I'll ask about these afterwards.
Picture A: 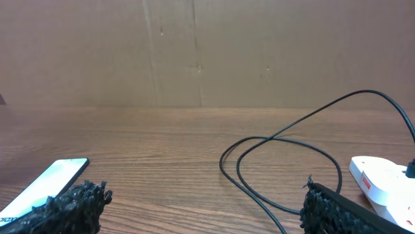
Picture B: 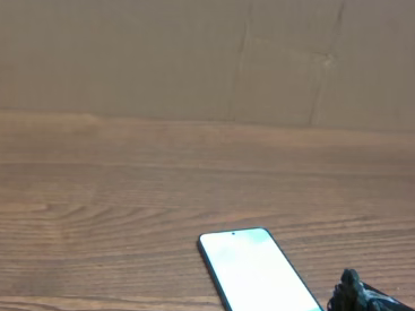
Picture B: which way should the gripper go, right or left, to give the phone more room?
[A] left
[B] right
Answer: [A]
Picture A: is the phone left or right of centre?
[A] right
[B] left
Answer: [B]
